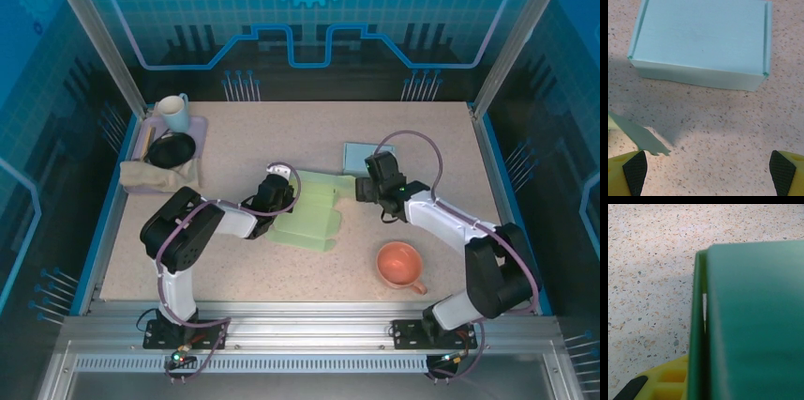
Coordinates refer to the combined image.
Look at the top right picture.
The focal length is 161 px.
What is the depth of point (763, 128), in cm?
19.6
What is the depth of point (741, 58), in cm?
17.2
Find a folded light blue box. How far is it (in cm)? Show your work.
Pixel: (701, 41)
Opposite edges: (630, 40), (771, 46)
Size in the image = sqrt((771 - 630)^2 + (46 - 40)^2) = 141 px
Actual size ≈ 15.5 cm
Distance from the camera = focal length * actual size / size in the image = 161 * 15.5 / 141 = 17.7 cm
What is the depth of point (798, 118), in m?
0.20
